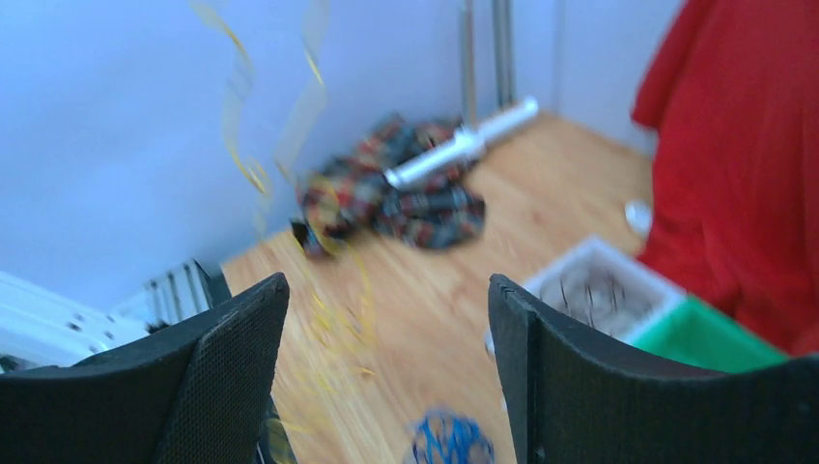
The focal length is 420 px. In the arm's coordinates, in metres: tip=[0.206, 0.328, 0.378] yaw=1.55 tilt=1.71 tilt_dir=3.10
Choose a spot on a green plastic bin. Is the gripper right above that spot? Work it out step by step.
Green plastic bin: pixel (694, 337)
Spot straight below the gripper: below the picture
Gap right in the picture ≈ 0.256 m
Gap up in the picture ≈ 0.150 m
Picture right, in the arm's axes = (cos(yaw), sin(yaw)) = (cos(1.55), sin(1.55)) = (0.021, 1.000)
Picture up, in the arm's axes = (-sin(yaw), cos(yaw)) = (-1.000, 0.021)
Move = gap right · picture right + gap up · picture up = 0.256 · (0.021, 1.000) + 0.150 · (-1.000, 0.021) = (-0.145, 0.259) m
Goal = tip + move = (0.206, 0.328) + (-0.145, 0.259) = (0.061, 0.587) m
Distance to move = √((-0.145)² + 0.259²) = 0.297 m
Lined up (within 0.02 m)? 0.297 ≥ 0.02, so no
